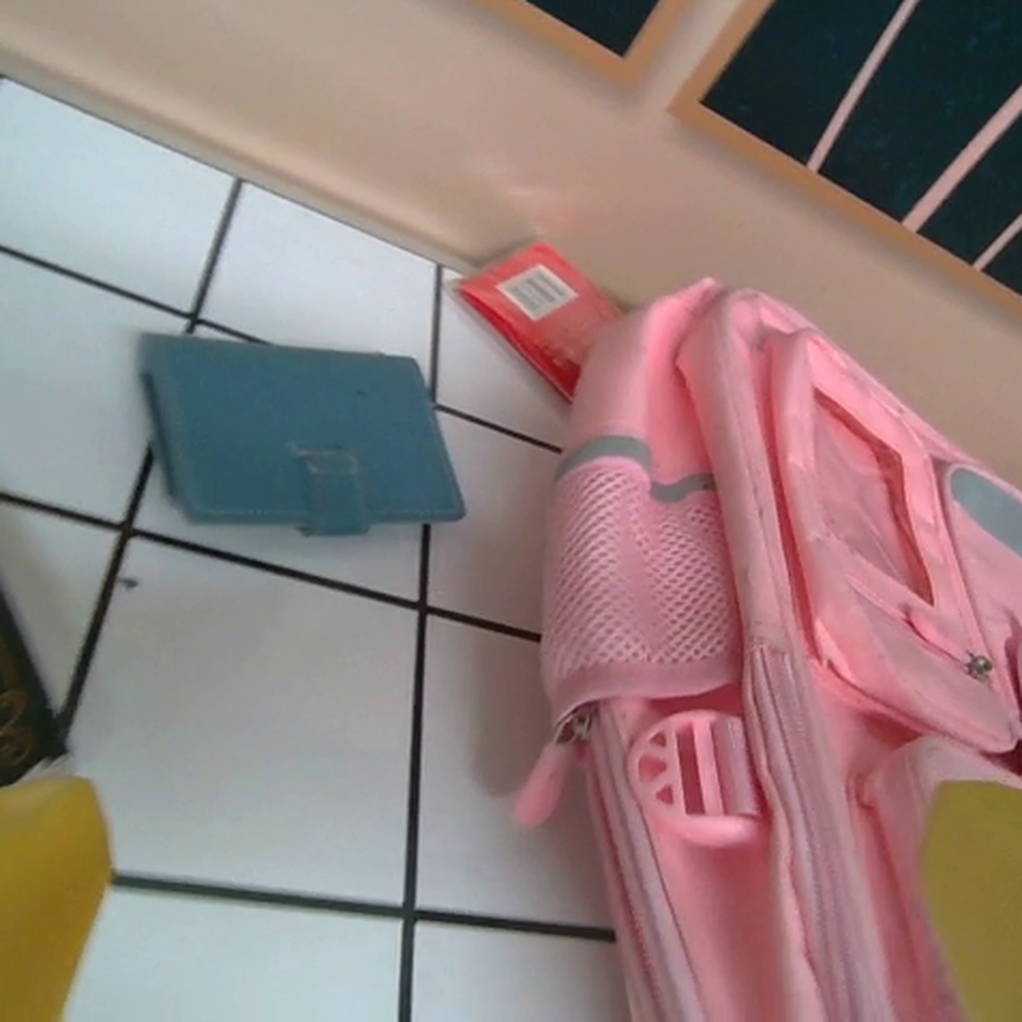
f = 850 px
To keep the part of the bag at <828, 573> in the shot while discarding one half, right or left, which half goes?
left

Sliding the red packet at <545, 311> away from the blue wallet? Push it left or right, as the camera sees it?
right

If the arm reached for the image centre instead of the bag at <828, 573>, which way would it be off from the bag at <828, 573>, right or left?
left

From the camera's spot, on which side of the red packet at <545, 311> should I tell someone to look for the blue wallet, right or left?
left

